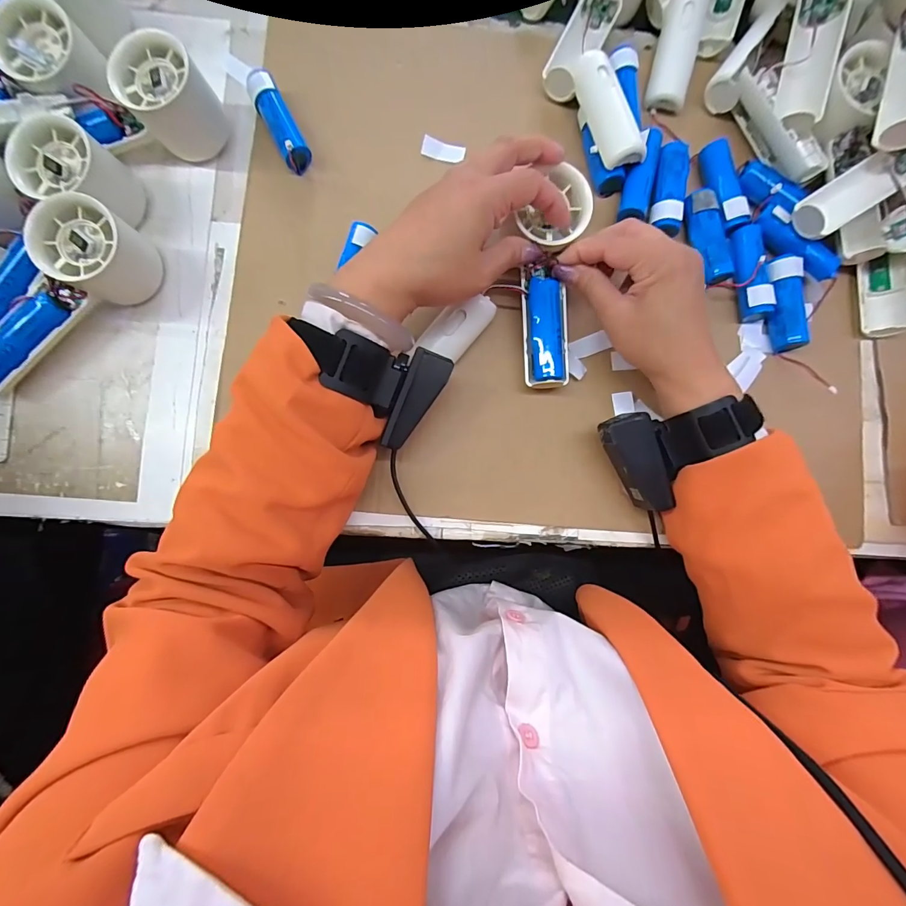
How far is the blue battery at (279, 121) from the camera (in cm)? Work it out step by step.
Edge pixels: (251, 71), (305, 171)
Physical size ≈ 9.0 cm
Apparent size = √((305 - 251)² + (171 - 71)²) = 114 px
Focal length ≈ 420 px
Depth = focal length × physical size / apparent size = 420 × 9.0 / 114 = 33.2 cm
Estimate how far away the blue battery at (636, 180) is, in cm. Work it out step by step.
Edge pixels: (650, 127), (632, 218)
Physical size ≈ 7.4 cm
Apparent size = √((650 - 632)² + (218 - 127)²) = 93 px
Depth = focal length × physical size / apparent size = 420 × 7.4 / 93 = 33.4 cm
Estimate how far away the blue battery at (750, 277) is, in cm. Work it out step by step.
Edge pixels: (743, 224), (759, 320)
Physical size ≈ 7.8 cm
Apparent size = √((759 - 743)² + (320 - 224)²) = 97 px
Depth = focal length × physical size / apparent size = 420 × 7.8 / 97 = 33.8 cm
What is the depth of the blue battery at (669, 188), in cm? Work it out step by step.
Edge pixels: (680, 140), (663, 232)
Physical size ≈ 7.5 cm
Apparent size = √((680 - 663)² + (232 - 140)²) = 94 px
Depth = focal length × physical size / apparent size = 420 × 7.5 / 94 = 33.5 cm
